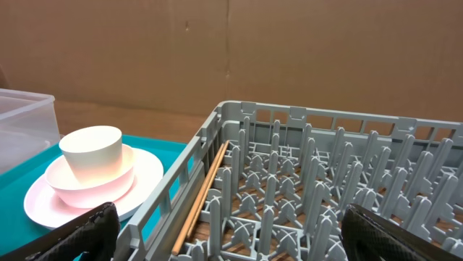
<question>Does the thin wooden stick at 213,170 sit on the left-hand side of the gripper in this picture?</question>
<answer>yep</answer>
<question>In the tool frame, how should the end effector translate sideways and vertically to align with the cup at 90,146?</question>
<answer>189 millimetres left, 81 millimetres down</answer>
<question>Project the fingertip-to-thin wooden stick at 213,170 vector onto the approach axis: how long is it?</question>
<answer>237 millimetres</answer>
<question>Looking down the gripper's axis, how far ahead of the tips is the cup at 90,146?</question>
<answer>205 millimetres</answer>
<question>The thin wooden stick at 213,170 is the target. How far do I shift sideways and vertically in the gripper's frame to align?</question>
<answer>27 millimetres left, 139 millimetres down</answer>
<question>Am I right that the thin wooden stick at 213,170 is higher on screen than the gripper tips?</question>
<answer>yep</answer>
